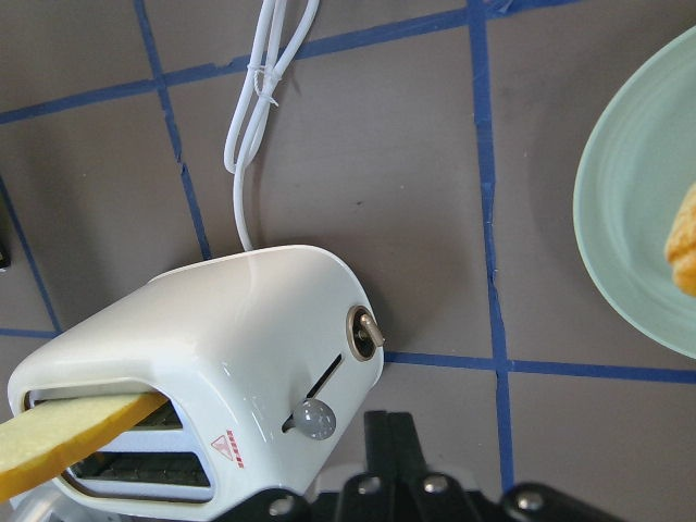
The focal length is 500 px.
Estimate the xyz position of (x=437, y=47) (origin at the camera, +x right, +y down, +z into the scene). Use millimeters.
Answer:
(51, -130, 310)

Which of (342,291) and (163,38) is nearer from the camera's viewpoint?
(342,291)

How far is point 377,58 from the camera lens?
1.068 ft

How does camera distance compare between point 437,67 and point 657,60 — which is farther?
point 437,67

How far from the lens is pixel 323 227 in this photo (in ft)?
1.27

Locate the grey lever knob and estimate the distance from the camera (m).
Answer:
[313,418], 0.267 m

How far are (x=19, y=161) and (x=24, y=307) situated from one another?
18.3 cm

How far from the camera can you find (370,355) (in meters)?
0.36

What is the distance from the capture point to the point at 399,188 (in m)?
0.35

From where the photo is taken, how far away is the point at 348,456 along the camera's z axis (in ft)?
1.53

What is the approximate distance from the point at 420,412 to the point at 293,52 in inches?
11.60

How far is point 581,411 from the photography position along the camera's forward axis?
362 millimetres

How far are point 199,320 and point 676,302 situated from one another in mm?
284

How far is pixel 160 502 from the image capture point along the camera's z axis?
31.8 cm

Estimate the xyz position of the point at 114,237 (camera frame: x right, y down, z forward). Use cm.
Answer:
(-22.8, -1.9, 47.9)

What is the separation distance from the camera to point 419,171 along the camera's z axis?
1.126ft

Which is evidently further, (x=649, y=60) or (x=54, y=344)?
(x=54, y=344)

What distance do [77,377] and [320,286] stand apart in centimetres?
15.8
